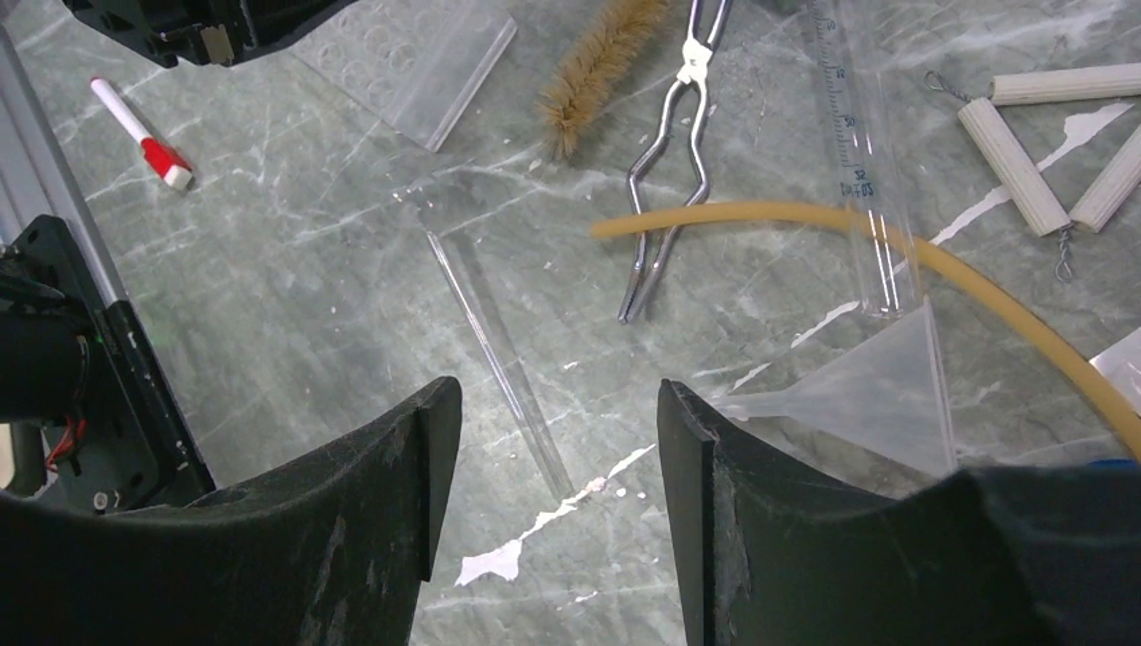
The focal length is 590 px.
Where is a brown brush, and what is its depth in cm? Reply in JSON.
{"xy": [596, 63], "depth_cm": 25.2}
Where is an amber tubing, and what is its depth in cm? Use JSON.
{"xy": [735, 211], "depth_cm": 23.6}
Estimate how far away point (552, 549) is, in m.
0.257
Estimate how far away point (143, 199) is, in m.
0.357
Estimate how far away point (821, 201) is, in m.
0.235
